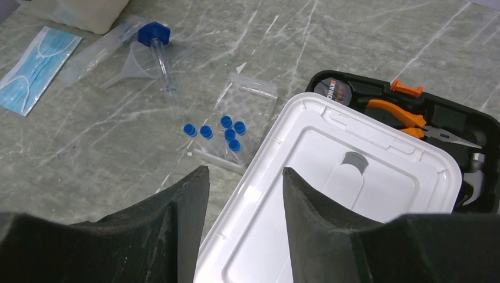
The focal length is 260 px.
| the white lid near (408, 182) side-to-side offset | right: 18.8 centimetres |
